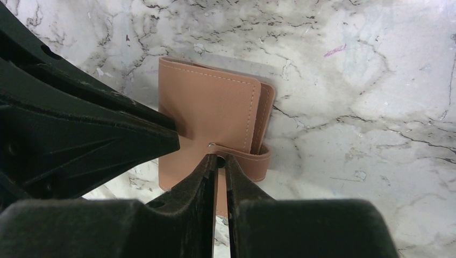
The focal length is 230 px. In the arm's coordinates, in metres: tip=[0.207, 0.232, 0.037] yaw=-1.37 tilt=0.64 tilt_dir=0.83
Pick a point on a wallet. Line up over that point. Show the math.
Wallet: at (215, 101)
Where the gripper would land: (236, 145)
Offset right in the image ≈ -0.005 m
Offset up in the image ≈ 0.037 m
Image right, in the arm's axes = (cos(yaw), sin(yaw)) = (cos(-1.37), sin(-1.37)) = (0.199, -0.980)
Image up, in the arm's axes = (-sin(yaw), cos(yaw)) = (0.980, 0.199)
Move = offset right × image right + offset up × image up = -0.005 × (0.199, -0.980) + 0.037 × (0.980, 0.199) = (0.035, 0.012) m
New position = tip + move = (0.207, 0.232) + (0.035, 0.012) = (0.242, 0.244) m
Length of the move = √(0.035² + 0.012²) = 0.037 m
Already lined up (within 0.02 m)? 0.037 ≥ 0.02, so no
